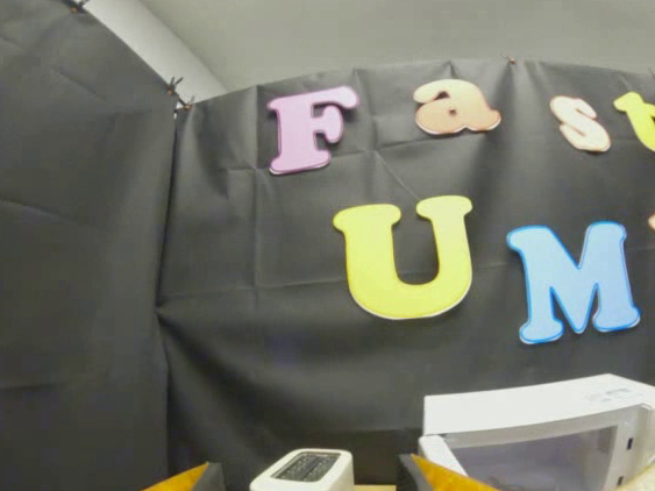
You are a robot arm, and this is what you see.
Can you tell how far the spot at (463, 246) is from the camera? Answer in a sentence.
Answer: Judging by eye, the spot at (463, 246) is 87.6 centimeters from the camera.
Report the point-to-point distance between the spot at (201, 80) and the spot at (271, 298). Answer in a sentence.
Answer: The estimated distance from the spot at (271, 298) to the spot at (201, 80) is 234.6 centimeters.
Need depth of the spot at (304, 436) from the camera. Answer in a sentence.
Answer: The distance between the lens and the spot at (304, 436) is 77.5 centimeters.
